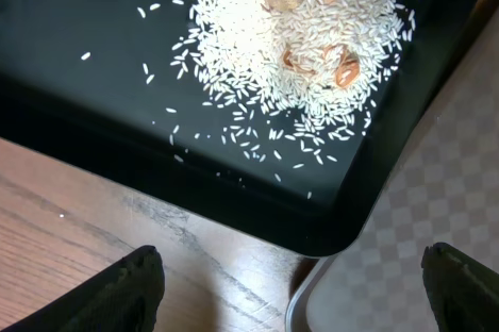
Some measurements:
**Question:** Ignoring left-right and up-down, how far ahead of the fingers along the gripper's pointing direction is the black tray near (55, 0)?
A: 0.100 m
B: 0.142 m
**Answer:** B

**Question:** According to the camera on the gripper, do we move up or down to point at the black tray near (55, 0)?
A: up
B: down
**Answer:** A

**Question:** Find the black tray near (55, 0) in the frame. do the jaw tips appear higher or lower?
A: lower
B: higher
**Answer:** A

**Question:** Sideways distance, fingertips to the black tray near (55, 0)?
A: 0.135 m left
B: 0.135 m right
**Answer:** A

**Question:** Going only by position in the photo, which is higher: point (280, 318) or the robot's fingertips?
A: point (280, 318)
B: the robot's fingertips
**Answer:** B

